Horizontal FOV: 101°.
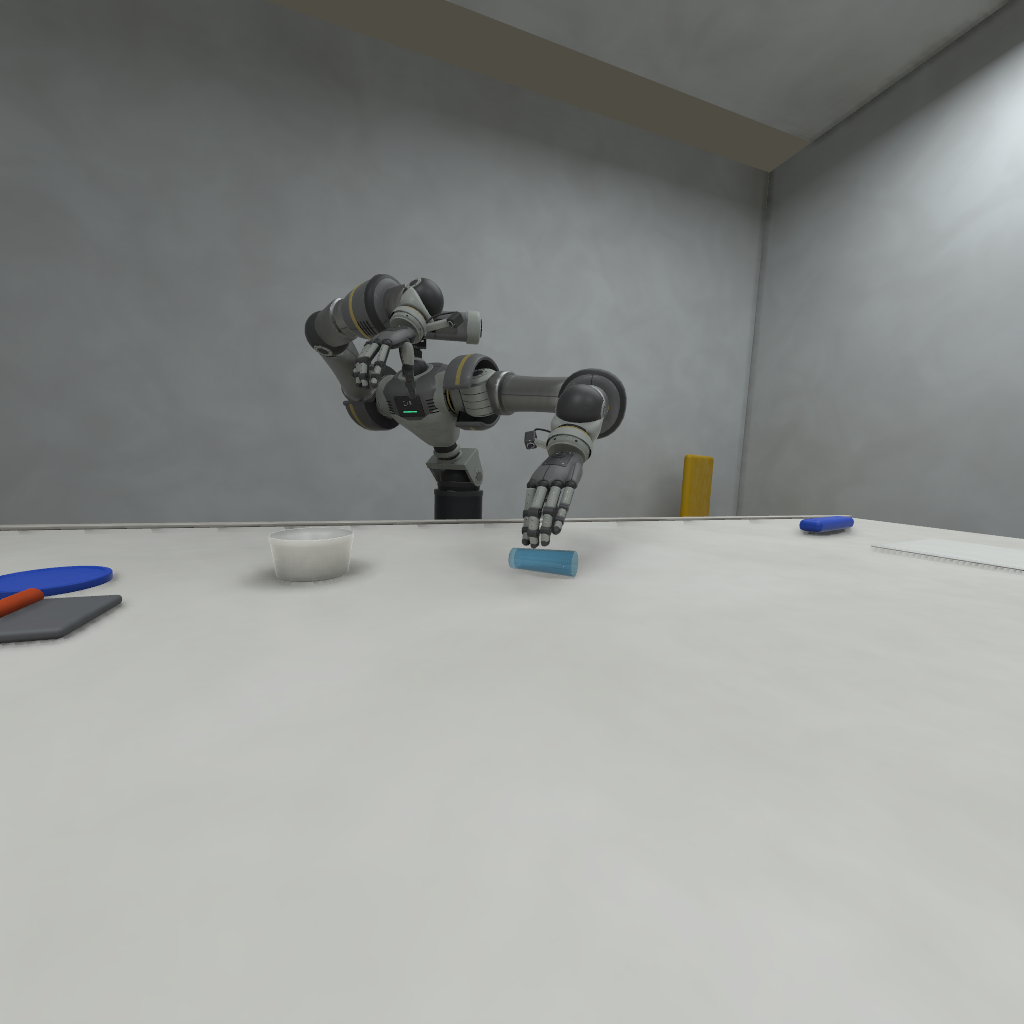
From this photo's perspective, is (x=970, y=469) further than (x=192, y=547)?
Yes

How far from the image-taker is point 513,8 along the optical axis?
196.3 centimetres

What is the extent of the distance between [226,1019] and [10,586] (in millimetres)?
544

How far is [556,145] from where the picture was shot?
2478mm

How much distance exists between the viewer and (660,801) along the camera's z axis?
0.191 meters

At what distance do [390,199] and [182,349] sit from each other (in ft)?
4.285

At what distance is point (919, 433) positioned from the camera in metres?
2.177

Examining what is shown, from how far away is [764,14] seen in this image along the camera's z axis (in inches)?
76.85

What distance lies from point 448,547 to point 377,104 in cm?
265.5

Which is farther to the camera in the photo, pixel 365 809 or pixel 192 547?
pixel 192 547

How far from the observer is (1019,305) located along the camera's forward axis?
1840 mm

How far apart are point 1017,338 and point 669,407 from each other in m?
1.571

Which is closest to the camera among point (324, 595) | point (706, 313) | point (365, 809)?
point (365, 809)

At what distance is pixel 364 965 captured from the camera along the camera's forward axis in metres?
0.125

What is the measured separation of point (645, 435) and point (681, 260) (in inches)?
46.98

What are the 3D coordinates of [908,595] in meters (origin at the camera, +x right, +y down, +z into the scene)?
(0.504, 0.106, 0.533)

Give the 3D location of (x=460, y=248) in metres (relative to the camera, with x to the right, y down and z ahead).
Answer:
(-0.292, -1.492, 2.376)

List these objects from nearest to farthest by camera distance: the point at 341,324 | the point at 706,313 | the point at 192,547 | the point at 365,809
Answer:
the point at 365,809
the point at 192,547
the point at 341,324
the point at 706,313

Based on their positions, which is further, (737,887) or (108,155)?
(108,155)

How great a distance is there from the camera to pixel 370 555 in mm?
652

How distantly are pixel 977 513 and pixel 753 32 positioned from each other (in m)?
2.544

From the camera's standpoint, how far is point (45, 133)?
1783mm

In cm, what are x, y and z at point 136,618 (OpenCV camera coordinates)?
(-33.8, 9.6, 37.8)
